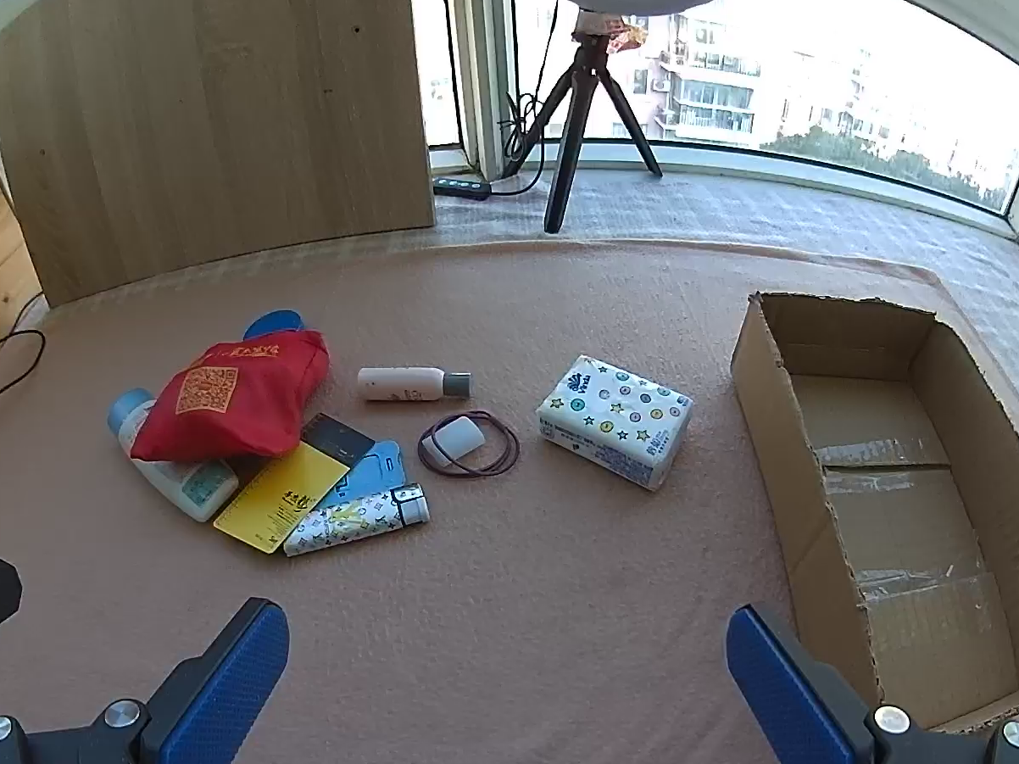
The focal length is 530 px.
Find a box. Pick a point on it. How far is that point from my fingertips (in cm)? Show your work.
Where the fingertips would meet: pixel (510, 597), depth ≈ 12.9 cm
Box: pixel (604, 413), depth ≈ 27.8 cm
Forward = object depth - fingertip depth = 27.8 - 12.9 = 14.9 cm
Right of the fingertips ≈ 5.1 cm
Down from the fingertips ≈ -5.8 cm
Total distance = √(forward² + right² + down²) = √(14.9² + 5.1² + (-5.8)²) = 16.8 cm
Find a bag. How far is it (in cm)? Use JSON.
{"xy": [241, 398], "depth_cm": 27.4}
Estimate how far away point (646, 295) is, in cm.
38.4
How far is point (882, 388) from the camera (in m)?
0.309
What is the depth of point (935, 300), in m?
0.387
